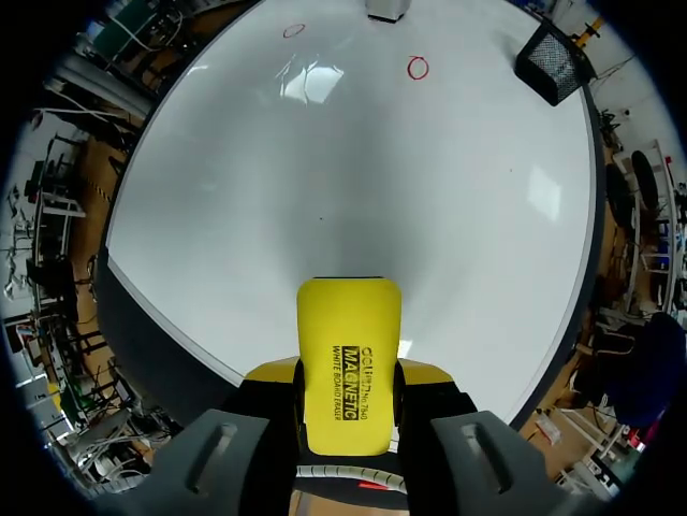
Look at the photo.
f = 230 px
Prompt: How far from the camera would you say the spot at (492, 146) is?
Response: About 156 millimeters.

Prompt: How far from the camera would you say the spot at (274, 86) is?
Response: About 166 millimeters.

Prompt: How far from the camera would you say the spot at (289, 166) is?
Response: About 168 millimeters.

Prompt: How far from the camera would you say the spot at (313, 286) is?
Response: About 107 millimeters.

Prompt: How far from the camera would you say the spot at (313, 74) is?
Response: About 163 millimeters.

